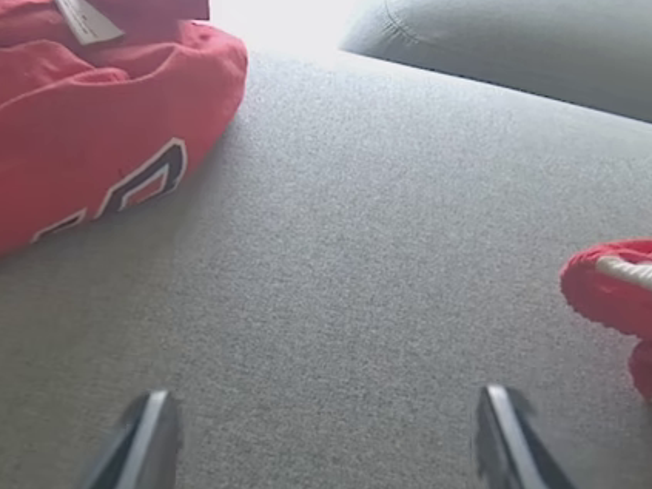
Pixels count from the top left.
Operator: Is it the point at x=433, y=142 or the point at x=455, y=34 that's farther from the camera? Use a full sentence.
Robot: Of the point at x=433, y=142 and the point at x=455, y=34, the more remote from the camera is the point at x=455, y=34.
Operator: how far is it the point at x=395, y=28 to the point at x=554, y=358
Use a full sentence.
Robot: The estimated distance from the point at x=554, y=358 to the point at x=395, y=28 is 45.4 centimetres.
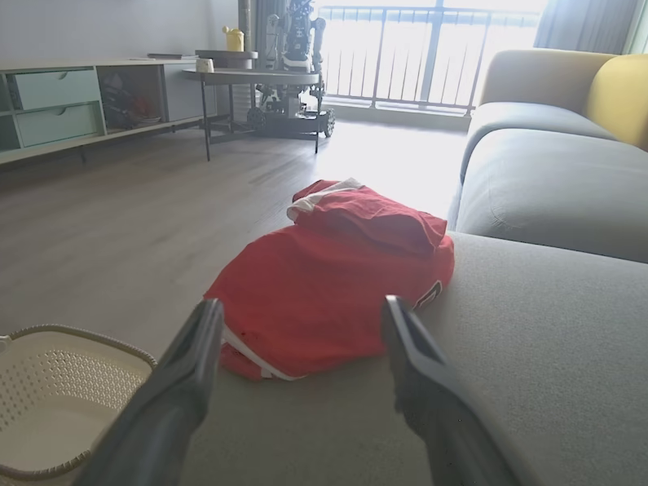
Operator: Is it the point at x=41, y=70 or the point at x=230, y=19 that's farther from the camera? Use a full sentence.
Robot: Of the point at x=41, y=70 and the point at x=230, y=19, the more remote from the camera is the point at x=230, y=19.
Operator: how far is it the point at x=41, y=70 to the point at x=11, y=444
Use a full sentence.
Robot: The estimated distance from the point at x=11, y=444 to the point at x=41, y=70 is 151.4 centimetres.
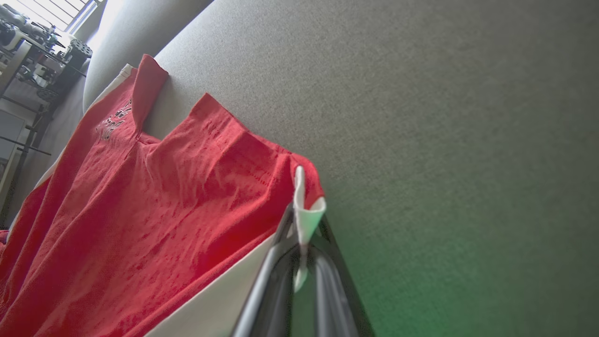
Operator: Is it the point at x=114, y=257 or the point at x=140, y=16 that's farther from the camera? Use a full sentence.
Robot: Of the point at x=114, y=257 and the point at x=140, y=16, the more remote from the camera is the point at x=140, y=16.
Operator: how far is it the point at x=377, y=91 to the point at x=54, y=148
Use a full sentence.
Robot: The estimated distance from the point at x=54, y=148 to the point at x=377, y=91 is 234.7 centimetres.
